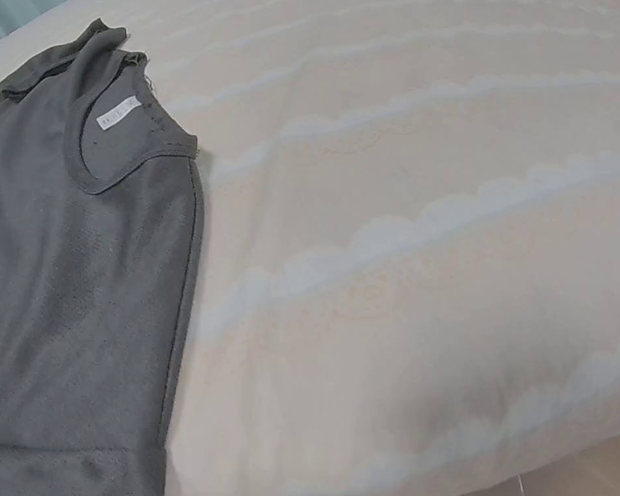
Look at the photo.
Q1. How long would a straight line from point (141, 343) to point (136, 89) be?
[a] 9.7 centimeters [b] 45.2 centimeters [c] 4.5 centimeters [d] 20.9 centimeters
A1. [d]

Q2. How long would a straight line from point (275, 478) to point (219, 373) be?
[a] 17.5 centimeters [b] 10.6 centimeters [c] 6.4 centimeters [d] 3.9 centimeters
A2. [d]

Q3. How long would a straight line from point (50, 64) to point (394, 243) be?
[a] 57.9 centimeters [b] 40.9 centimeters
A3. [b]

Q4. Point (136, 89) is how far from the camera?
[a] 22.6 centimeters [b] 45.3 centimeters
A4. [a]

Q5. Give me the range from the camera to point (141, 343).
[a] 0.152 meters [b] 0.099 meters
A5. [b]

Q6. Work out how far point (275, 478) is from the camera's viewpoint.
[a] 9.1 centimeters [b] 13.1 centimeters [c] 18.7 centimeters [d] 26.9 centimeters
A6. [a]

